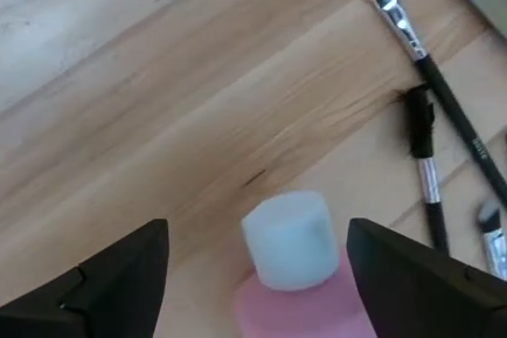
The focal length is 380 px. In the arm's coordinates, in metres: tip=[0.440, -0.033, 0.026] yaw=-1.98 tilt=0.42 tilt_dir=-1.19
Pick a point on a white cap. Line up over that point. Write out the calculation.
White cap: at (289, 233)
Going straight down, the gripper lands at: (256, 232)
Gap right in the picture ≈ 0.009 m
Gap up in the picture ≈ 0.000 m
Picture right, in the arm's axes = (cos(yaw), sin(yaw)) = (cos(-1.98), sin(-1.98)) = (-0.398, -0.917)
Picture up, in the arm's axes = (-sin(yaw), cos(yaw)) = (0.917, -0.398)
Move = gap right × picture right + gap up × picture up = 0.009 × (-0.398, -0.917) + 0.000 × (0.917, -0.398) = (-0.004, -0.008) m
Goal = tip + move = (0.440, -0.033) + (-0.004, -0.008) = (0.436, -0.041) m
Length of the move = √((-0.004)² + (-0.008)²) = 0.009 m
Lined up to begin with (within 0.02 m)? 0.009 < 0.02, so yes
